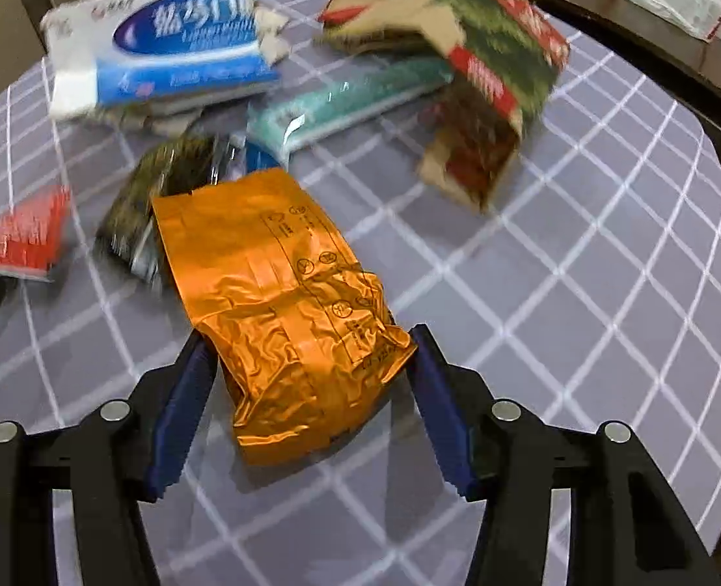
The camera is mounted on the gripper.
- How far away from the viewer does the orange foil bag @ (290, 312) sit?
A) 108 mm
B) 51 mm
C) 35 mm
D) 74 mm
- A) 108 mm
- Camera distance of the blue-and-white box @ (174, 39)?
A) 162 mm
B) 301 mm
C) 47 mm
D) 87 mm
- A) 162 mm
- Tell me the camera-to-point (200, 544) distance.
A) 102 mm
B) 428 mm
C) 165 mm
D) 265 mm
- A) 102 mm
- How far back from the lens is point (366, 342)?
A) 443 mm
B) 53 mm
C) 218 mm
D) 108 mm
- D) 108 mm
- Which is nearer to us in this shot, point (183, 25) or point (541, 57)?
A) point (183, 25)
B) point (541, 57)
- B) point (541, 57)
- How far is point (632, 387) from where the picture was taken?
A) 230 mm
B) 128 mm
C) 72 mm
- B) 128 mm
